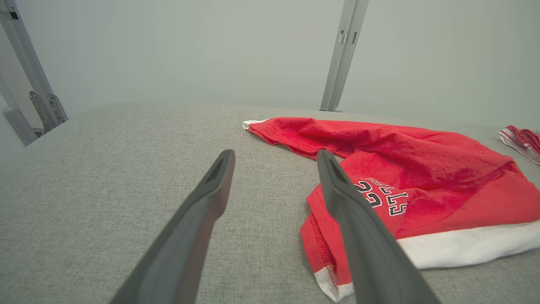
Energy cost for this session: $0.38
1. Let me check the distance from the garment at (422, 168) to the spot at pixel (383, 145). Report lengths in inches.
roughly 1.9 inches
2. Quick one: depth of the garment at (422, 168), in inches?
roughly 9.0 inches
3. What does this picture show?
It shows my gripper's two fingers over a grey surface with a crumpled red and white garment lying on it.
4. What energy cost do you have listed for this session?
It's $0.38.
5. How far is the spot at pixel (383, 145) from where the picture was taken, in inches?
roughly 9.8 inches
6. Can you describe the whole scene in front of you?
I see a red garment with white trim and dark, white-edged lettering lying crumpled on a grey, fabric-like surface. Another piece of red and white fabric is partly in view at the right edge, and pale panels with metal framing stand behind. The two dark fingers of my gripper reach in from the bottom.
